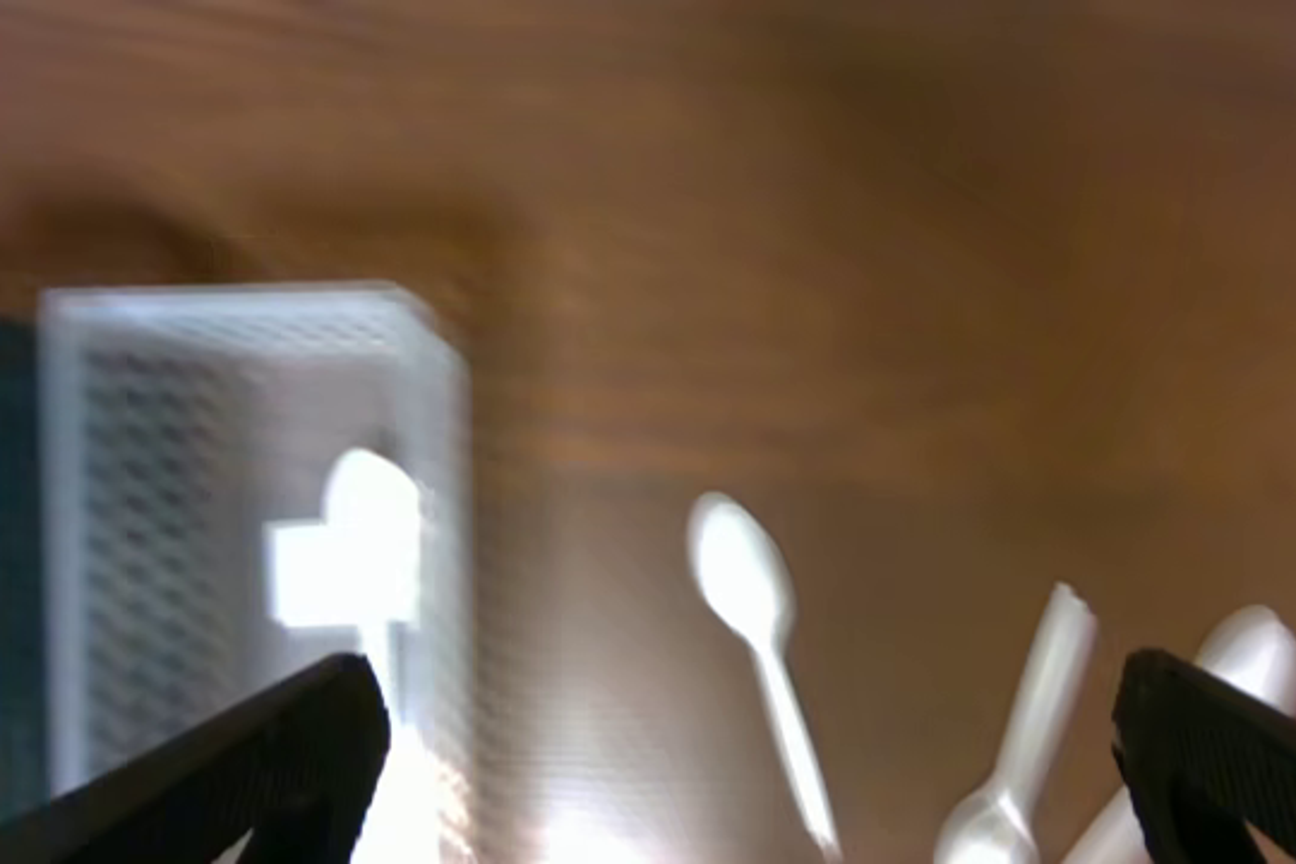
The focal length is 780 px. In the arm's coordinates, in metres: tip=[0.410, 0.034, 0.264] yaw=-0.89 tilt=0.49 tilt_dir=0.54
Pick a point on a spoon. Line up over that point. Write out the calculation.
Spoon: at (733, 553)
Spot straight below the gripper: (691, 533)
Error right in the image ≈ 0.019 m
Error up in the image ≈ -0.009 m
Image right, in the arm's axes = (cos(yaw), sin(yaw)) = (cos(-0.89), sin(-0.89)) = (0.629, -0.777)
Image up, in the arm's axes = (-sin(yaw), cos(yaw)) = (0.777, 0.629)
Move = error right × image right + error up × image up = 0.019 × (0.629, -0.777) + (-0.009) × (0.777, 0.629) = (0.005, -0.020) m
New position = tip + move = (0.410, 0.034) + (0.005, -0.020) = (0.415, 0.014) m
Length of the move = √(0.005² + (-0.020)²) = 0.021 m
Lined up already (within 0.02 m)? 0.021 ≥ 0.02, so no
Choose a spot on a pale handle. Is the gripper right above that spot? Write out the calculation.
Pale handle: at (1064, 637)
Spot straight below the gripper: (691, 533)
Error right in the image ≈ 0.183 m
Error up in the image ≈ -0.050 m
Image right, in the arm's axes = (cos(yaw), sin(yaw)) = (cos(-0.89), sin(-0.89)) = (0.629, -0.777)
Image up, in the arm's axes = (-sin(yaw), cos(yaw)) = (0.777, 0.629)
Move = error right × image right + error up × image up = 0.183 × (0.629, -0.777) + (-0.050) × (0.777, 0.629) = (0.076, -0.174) m
New position = tip + move = (0.410, 0.034) + (0.076, -0.174) = (0.486, -0.140) m
Length of the move = √(0.076² + (-0.174)²) = 0.190 m
Lined up (within 0.02 m)? 0.190 ≥ 0.02, so no
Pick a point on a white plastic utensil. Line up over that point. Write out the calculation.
White plastic utensil: at (1251, 651)
Spot straight below the gripper: (691, 533)
Error right in the image ≈ 0.281 m
Error up in the image ≈ -0.059 m
Image right, in the arm's axes = (cos(yaw), sin(yaw)) = (cos(-0.89), sin(-0.89)) = (0.629, -0.777)
Image up, in the arm's axes = (-sin(yaw), cos(yaw)) = (0.777, 0.629)
Move = error right × image right + error up × image up = 0.281 × (0.629, -0.777) + (-0.059) × (0.777, 0.629) = (0.131, -0.255) m
New position = tip + move = (0.410, 0.034) + (0.131, -0.255) = (0.541, -0.221) m
Length of the move = √(0.131² + (-0.255)²) = 0.287 m
Lined up already (within 0.02 m)? 0.287 ≥ 0.02, so no
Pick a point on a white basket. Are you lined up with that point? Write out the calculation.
White basket: at (217, 387)
Spot straight below the gripper: (691, 533)
Error right in the image ≈ -0.214 m
Error up in the image ≈ 0.064 m
Image right, in the arm's axes = (cos(yaw), sin(yaw)) = (cos(-0.89), sin(-0.89)) = (0.629, -0.777)
Image up, in the arm's axes = (-sin(yaw), cos(yaw)) = (0.777, 0.629)
Move = error right × image right + error up × image up = -0.214 × (0.629, -0.777) + 0.064 × (0.777, 0.629) = (-0.085, 0.207) m
New position = tip + move = (0.410, 0.034) + (-0.085, 0.207) = (0.325, 0.241) m
Length of the move = √((-0.085)² + 0.207²) = 0.224 m
Lined up (within 0.02 m)? 0.224 ≥ 0.02, so no
